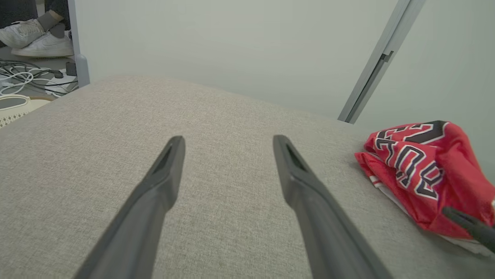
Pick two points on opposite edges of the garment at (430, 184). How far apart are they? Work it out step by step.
Real span ≈ 11.0 cm
Opposite edges: (406, 213), (469, 141)
Span in the image = √((469 - 406)² + (213 - 141)²) = 96 px
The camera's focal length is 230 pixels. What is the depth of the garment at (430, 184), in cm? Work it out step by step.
Depth = focal length × real span / span in the image = 230 × 11.0 / 96 = 26.4 cm
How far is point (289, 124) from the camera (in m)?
0.393
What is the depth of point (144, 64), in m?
0.782
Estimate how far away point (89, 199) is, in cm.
20.3
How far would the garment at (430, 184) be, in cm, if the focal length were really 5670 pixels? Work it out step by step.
Depth = focal length × real span / span in the image = 5670 × 11.0 / 96 = 649.7 cm
